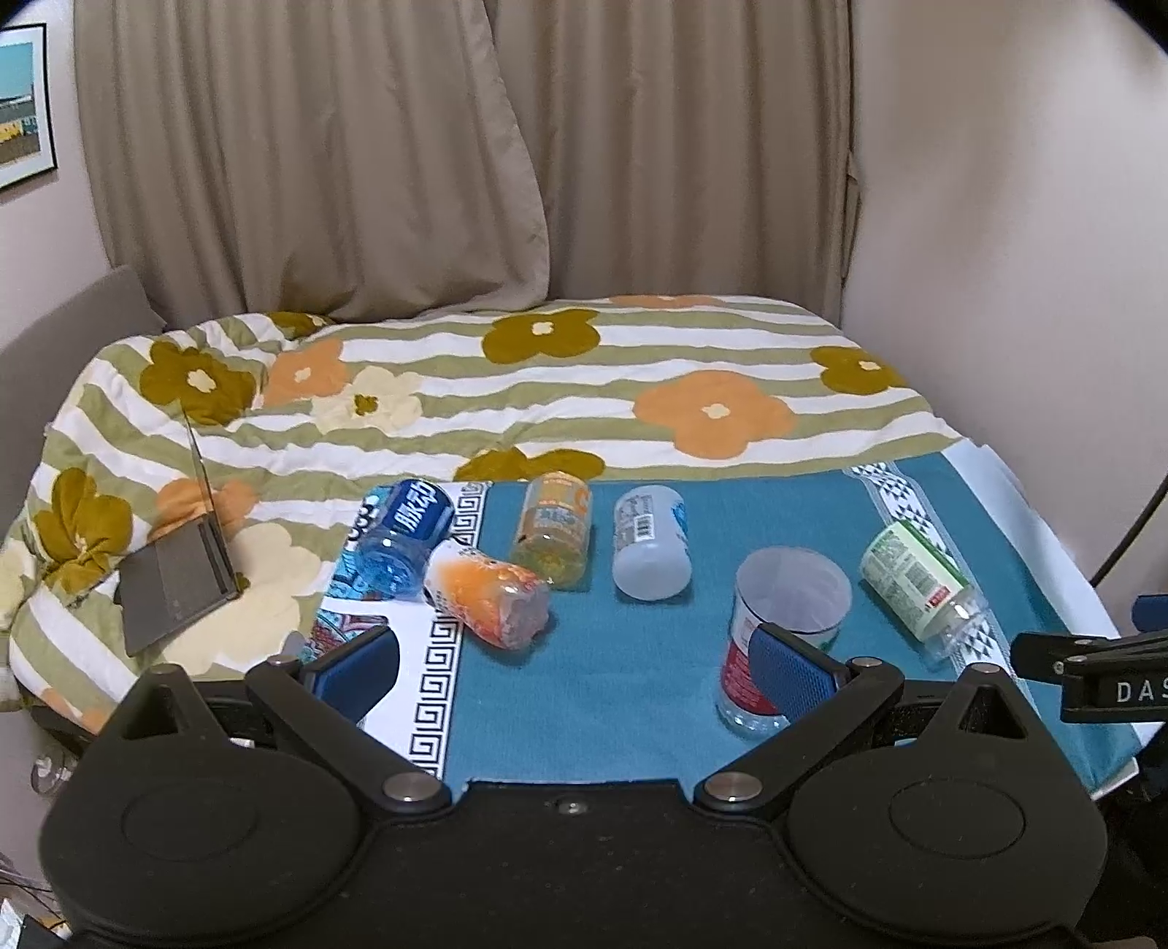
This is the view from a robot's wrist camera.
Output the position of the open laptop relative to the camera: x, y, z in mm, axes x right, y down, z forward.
[-612, 101, 691]
